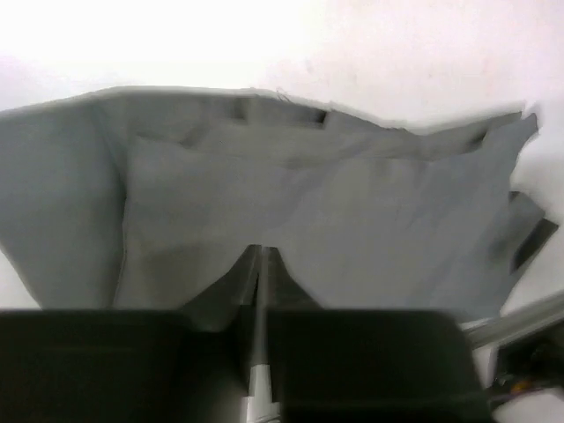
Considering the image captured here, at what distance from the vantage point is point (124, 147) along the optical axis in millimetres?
213

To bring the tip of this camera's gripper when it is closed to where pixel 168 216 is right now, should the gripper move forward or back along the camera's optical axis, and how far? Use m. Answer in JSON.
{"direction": "forward", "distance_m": 0.085}

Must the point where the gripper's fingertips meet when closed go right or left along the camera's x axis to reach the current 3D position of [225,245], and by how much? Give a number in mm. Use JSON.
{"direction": "left", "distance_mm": 32}

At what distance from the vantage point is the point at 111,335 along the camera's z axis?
33 mm

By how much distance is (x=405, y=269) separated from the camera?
0.33 meters

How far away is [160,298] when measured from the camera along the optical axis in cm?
24.6

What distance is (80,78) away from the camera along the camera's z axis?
193mm

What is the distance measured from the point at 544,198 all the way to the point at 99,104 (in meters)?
0.46

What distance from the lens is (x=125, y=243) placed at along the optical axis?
0.23 metres

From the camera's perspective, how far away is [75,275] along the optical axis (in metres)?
0.22

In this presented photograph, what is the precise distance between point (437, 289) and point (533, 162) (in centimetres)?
17.4

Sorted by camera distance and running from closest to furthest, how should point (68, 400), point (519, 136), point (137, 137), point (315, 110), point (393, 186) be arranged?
1. point (68, 400)
2. point (137, 137)
3. point (315, 110)
4. point (393, 186)
5. point (519, 136)

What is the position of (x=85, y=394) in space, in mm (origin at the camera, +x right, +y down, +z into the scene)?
(-16, 15, 29)

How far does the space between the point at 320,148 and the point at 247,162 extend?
5.9 cm

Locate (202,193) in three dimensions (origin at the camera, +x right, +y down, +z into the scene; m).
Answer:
(-0.050, -0.015, 0.238)

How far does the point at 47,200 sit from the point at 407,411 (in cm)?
22.7

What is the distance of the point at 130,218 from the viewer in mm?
226

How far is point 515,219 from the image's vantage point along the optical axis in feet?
1.22

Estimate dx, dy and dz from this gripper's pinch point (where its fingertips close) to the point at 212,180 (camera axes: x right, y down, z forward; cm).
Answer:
(-3.8, -4.1, 8.9)

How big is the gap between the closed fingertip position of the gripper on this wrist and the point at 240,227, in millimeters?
109

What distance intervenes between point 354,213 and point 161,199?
0.507 ft

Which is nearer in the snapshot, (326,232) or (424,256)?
(326,232)

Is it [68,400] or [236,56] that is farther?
[236,56]

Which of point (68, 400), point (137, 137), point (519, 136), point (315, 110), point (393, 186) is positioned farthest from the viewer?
point (519, 136)

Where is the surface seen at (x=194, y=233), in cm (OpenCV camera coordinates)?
(-5.7, 1.3, 24.5)

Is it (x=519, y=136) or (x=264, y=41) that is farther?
(x=519, y=136)

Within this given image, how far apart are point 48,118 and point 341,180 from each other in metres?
0.20
